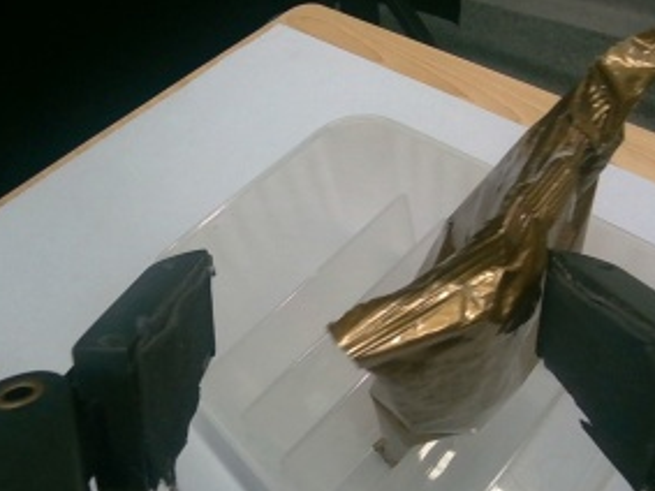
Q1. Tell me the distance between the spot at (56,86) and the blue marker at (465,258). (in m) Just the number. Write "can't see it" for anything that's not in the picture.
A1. can't see it

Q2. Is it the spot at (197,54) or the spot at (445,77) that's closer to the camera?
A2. spot at (445,77)

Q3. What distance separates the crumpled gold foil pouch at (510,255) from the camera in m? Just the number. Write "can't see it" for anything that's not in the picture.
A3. 0.074

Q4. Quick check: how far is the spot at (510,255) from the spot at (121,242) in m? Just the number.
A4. 0.317

